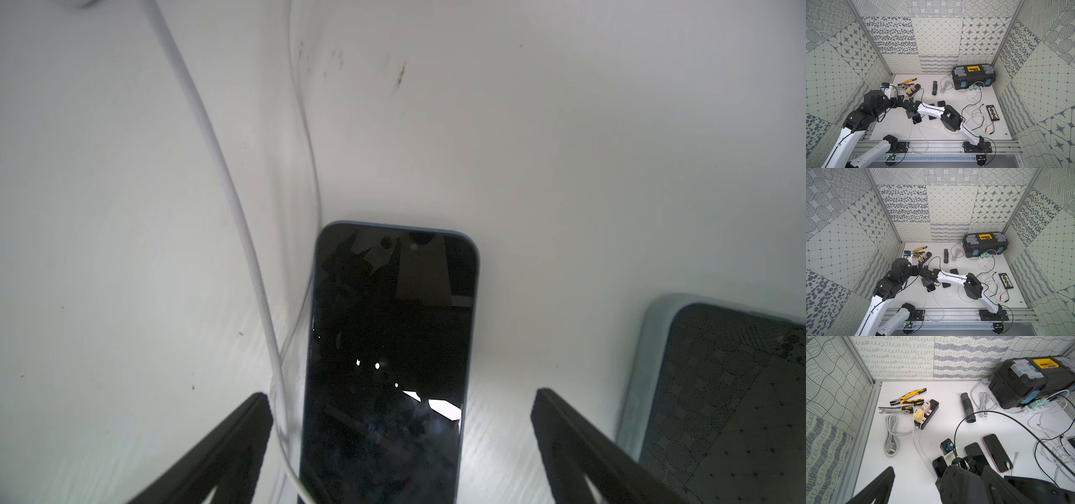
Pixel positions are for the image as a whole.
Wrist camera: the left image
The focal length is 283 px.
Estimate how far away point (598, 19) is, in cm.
12.5
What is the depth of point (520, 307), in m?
0.128
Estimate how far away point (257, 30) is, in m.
0.134
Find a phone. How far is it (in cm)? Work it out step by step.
Pixel: (389, 348)
Edges: (305, 361), (468, 376)
Span in pixels = sqrt((468 - 305)^2 + (376 - 361)^2) = 164 px
True span: about 7.2 cm
Distance = focal length * true span / span in pixels = 283 * 7.2 / 164 = 12.4 cm
